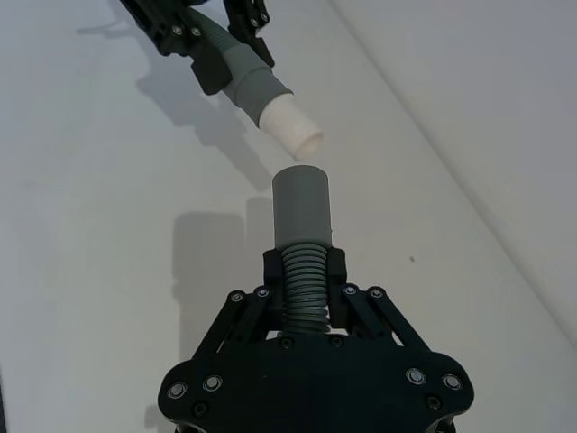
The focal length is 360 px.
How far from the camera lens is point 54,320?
0.701ft

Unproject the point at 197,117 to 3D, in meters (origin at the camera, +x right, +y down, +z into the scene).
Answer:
(-0.087, -0.093, 0.334)

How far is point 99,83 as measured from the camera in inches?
12.52

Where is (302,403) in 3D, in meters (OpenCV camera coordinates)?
(0.003, 0.052, 0.098)

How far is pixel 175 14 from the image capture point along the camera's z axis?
0.166 meters

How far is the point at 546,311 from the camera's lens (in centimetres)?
39.3

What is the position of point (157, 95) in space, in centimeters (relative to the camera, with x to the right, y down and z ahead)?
(-12.6, -11.4, 33.3)

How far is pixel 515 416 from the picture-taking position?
0.301 meters

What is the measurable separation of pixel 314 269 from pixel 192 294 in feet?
0.419

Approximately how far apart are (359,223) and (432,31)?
280mm

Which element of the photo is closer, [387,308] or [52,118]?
[387,308]

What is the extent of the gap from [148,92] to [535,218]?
0.430 meters

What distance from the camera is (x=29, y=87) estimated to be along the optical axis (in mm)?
292

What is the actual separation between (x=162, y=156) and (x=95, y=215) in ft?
0.247

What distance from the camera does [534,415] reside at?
31.0 centimetres

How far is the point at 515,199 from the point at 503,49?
0.548 feet

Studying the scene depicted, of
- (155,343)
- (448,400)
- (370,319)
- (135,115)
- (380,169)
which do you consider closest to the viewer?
(448,400)

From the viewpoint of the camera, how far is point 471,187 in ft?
1.457

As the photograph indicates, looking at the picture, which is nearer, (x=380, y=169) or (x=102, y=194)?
(x=102, y=194)

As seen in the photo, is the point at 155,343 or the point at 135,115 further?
the point at 135,115

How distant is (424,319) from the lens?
32.4 centimetres

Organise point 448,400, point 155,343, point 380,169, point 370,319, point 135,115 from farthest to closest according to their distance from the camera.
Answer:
1. point 380,169
2. point 135,115
3. point 155,343
4. point 370,319
5. point 448,400

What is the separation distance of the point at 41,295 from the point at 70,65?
214 mm
